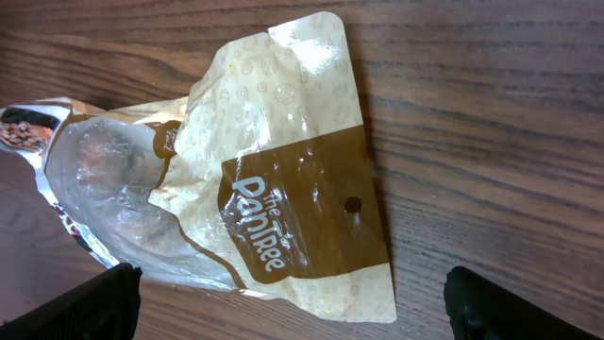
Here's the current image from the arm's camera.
Tell me if the tool tip is pointed at the packet with no more than 3 cm of miss.
Options: Yes | No
=> No
Looking down the gripper's axis, how far ahead of the tips is the packet?
Options: 3.6 cm | 1.6 cm | 2.4 cm | 5.5 cm
=> 5.5 cm
